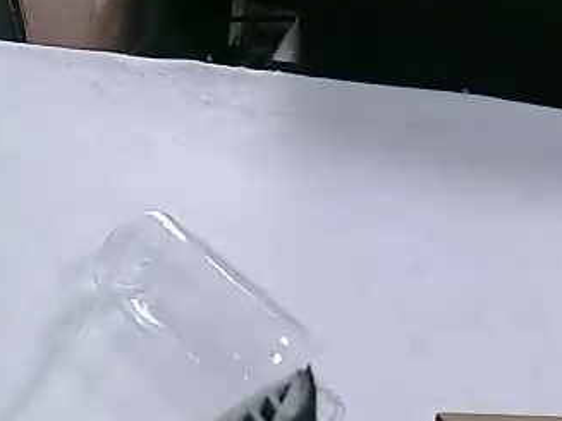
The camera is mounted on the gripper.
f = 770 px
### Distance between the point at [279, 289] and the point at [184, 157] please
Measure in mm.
Estimated: 104 millimetres.

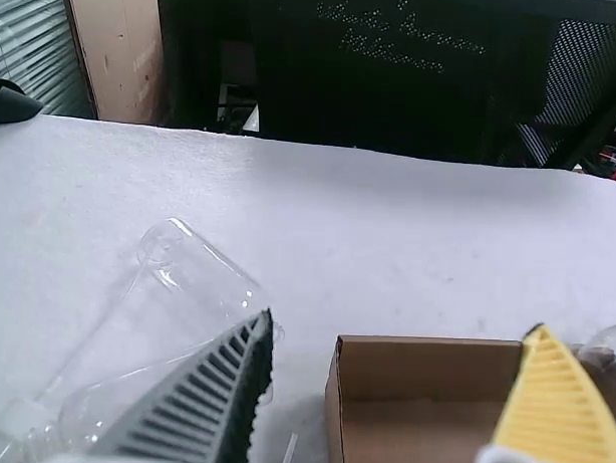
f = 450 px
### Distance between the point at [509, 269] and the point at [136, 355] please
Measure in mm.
Estimated: 274 millimetres.

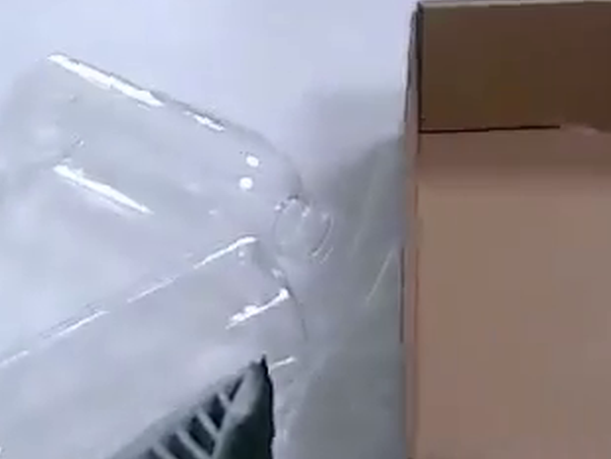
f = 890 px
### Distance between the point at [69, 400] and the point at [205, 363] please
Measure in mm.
Estimated: 38 millimetres.

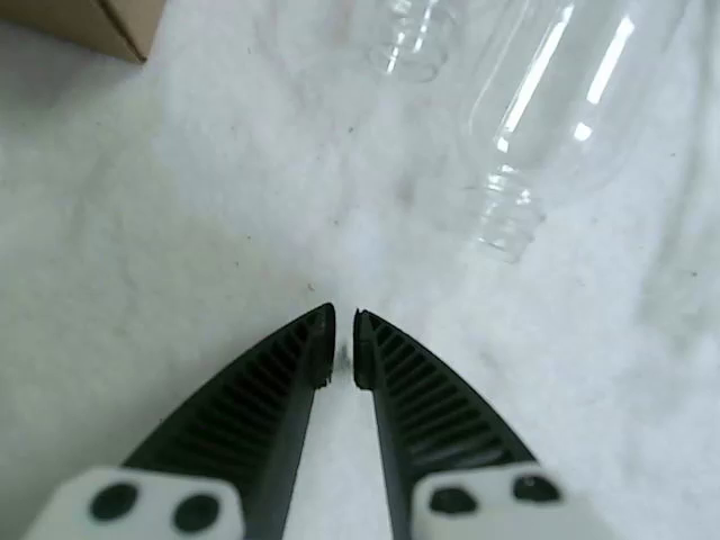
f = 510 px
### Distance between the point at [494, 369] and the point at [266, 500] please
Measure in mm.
Estimated: 83 millimetres.

